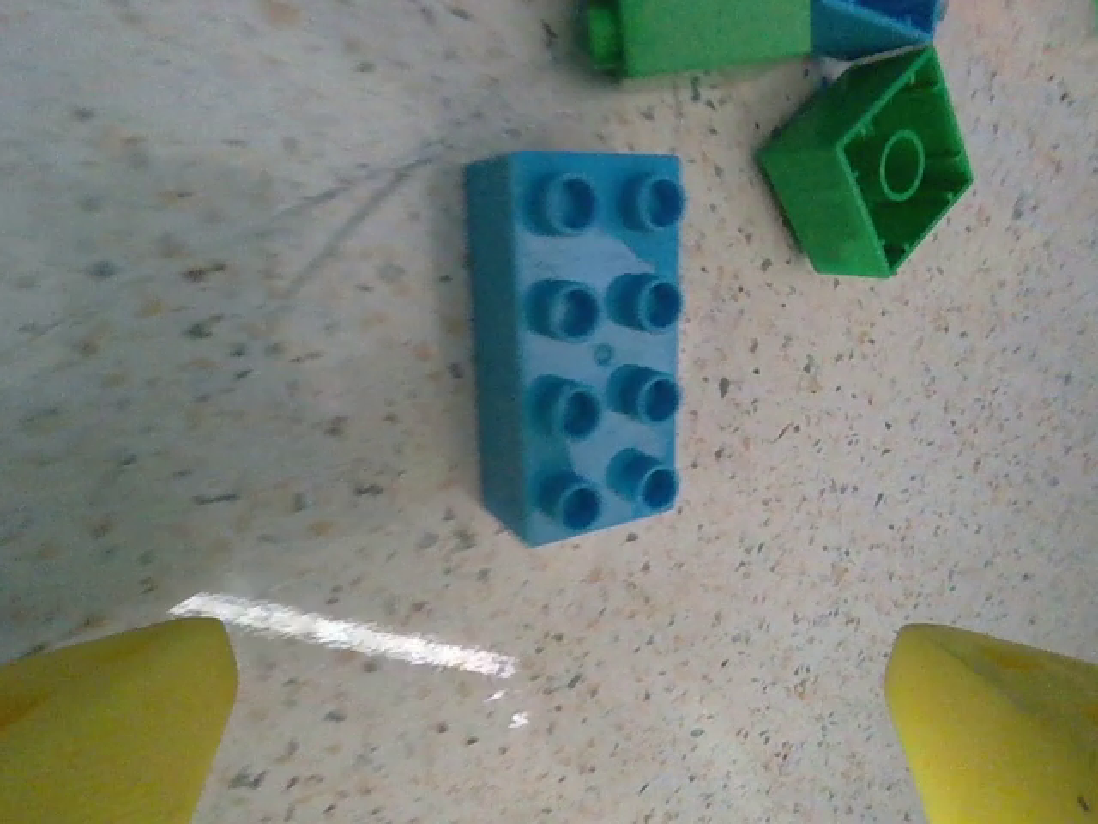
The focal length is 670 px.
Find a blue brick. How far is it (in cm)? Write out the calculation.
Position in the image: (573, 232)
Endpoints: (575, 153), (575, 534)
Span in the image = 534 - 153 = 381 px
True span: about 6.0 cm
Depth = focal length * true span / span in the image = 670 * 6.0 / 381 = 10.6 cm
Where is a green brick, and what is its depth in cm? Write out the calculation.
Position in the image: (867, 167)
Endpoints: (835, 83), (916, 246)
Span in the image = sqrt((916 - 835)^2 + (246 - 83)^2) = 182 px
True span: about 3.7 cm
Depth = focal length * true span / span in the image = 670 * 3.7 / 182 = 13.6 cm
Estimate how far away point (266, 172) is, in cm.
9.9
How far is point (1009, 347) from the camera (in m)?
0.20
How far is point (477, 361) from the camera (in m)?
0.12
